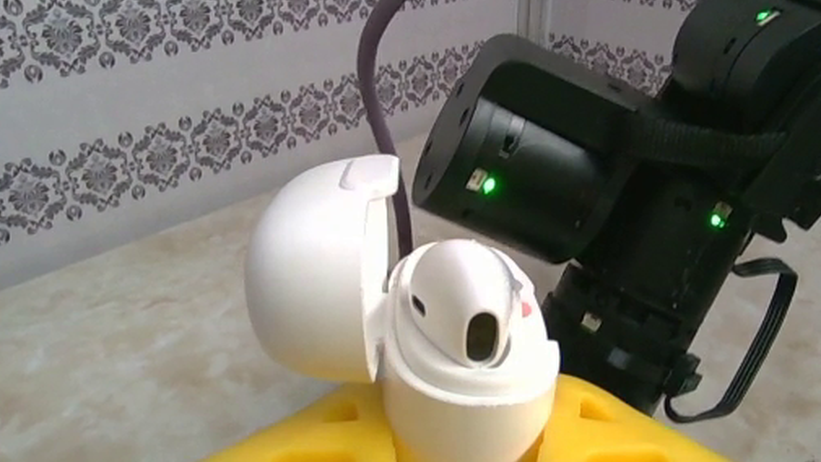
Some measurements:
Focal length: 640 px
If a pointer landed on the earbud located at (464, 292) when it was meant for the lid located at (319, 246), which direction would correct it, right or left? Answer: left
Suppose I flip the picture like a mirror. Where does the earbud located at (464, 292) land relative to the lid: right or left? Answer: left
